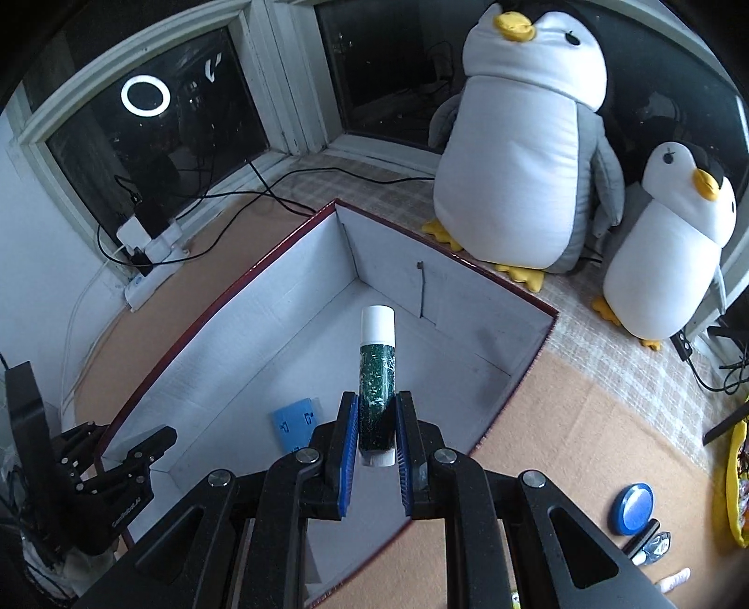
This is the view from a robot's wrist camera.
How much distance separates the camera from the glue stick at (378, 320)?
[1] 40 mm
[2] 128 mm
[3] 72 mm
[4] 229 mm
[2]
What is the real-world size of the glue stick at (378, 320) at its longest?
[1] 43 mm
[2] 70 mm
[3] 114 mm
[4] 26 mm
[2]
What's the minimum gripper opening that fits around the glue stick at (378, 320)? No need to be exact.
15 mm
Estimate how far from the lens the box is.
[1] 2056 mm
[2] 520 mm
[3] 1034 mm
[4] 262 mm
[4]
